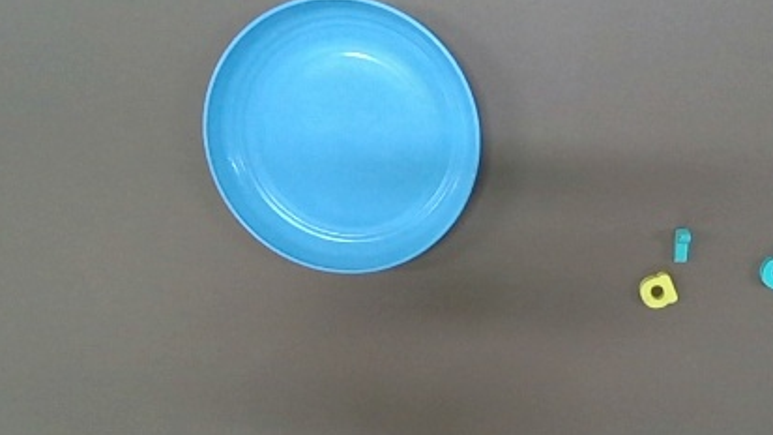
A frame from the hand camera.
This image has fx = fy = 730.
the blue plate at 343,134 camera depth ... 20.9 in.
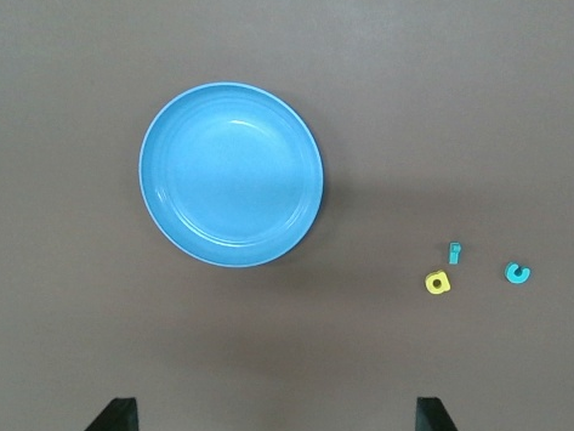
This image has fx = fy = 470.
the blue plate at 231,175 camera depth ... 20.4 in.
